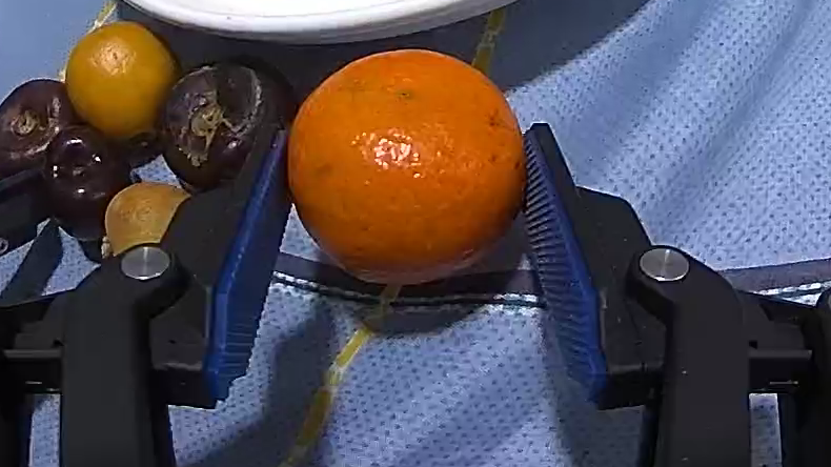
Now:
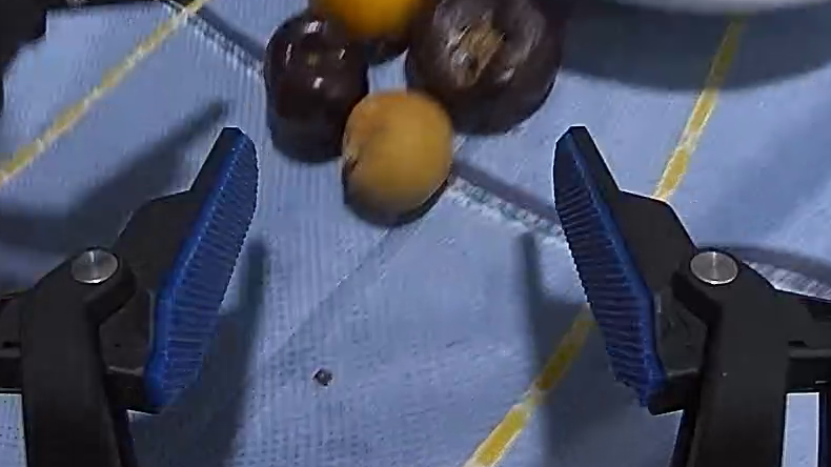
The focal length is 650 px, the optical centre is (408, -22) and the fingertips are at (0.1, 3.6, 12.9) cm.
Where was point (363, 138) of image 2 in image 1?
[112, 233]
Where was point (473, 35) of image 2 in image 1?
[201, 115]
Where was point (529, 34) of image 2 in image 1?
[253, 99]
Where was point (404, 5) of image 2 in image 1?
[146, 100]
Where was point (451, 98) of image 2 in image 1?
[193, 177]
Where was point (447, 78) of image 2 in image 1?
[185, 160]
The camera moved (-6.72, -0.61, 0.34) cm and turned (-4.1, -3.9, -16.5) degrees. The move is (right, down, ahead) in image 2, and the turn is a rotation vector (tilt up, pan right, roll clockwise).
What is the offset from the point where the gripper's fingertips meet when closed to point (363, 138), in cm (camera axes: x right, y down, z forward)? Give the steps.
In image 1: (112, 233)
Lens distortion: too large to triangulate
Depth by eye ≈ 14.7 cm
Right of the camera = (x − centre x) × depth ÷ focal length = (363 − 408) × 14.7 ÷ 650 = -1.0 cm
Down from the camera = (y − centre y) × depth ÷ focal length = (138 − (-22)) × 14.7 ÷ 650 = 3.6 cm
From the fingertips = (right, down, depth) − fingertips = (-1.0, 3.6, 14.7) − (0.1, 3.6, 12.9) = (-1.1, 0.0, 1.8) cm
Would the fingertips close on that exact spot? no
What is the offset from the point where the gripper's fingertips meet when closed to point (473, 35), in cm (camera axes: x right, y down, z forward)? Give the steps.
In image 1: (201, 115)
Lens distortion: small
Without the rotation = (201, 115) rotated by (4.1, 3.9, 16.5) degrees = (227, 9)
Disparity in x = 227 − 473 = -246 px
Pixels from centre = 227 − 408 = -181 px
Depth = (focal length × move right − pixels from centre × move ahead) ÷ disparity = (650 × (-6.72) − (-181) × 0.34) ÷ (-246) = (-4368 − (-61.54)) ÷ (-246) = -4306.46 ÷ (-246) = 17.5 cm
Right of the camera = (x − centre x) × depth ÷ focal length = (473 − 408) × 17.5 ÷ 650 = 1.8 cm
Down from the camera = (y − centre y) × depth ÷ focal length = (35 − (-22)) × 17.5 ÷ 650 = 1.5 cm
From the fingertips = (right, down, depth) − fingertips = (1.8, 1.5, 17.5) − (0.1, 3.6, 12.9) = (1.7, -2.1, 4.6) cm
Would the fingertips close on that exact spot? no
